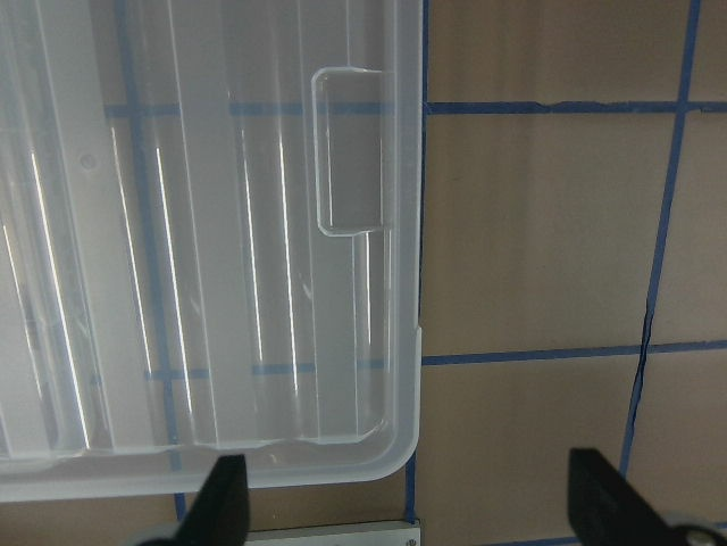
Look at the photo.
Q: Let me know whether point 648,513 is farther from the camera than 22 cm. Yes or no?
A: No.
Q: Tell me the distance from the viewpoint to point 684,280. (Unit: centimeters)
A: 52.7
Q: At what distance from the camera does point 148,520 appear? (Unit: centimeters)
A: 54.7
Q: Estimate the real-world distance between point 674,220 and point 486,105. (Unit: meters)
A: 0.220
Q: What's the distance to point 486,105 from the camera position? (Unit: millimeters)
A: 456
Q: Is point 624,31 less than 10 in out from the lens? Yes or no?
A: No.
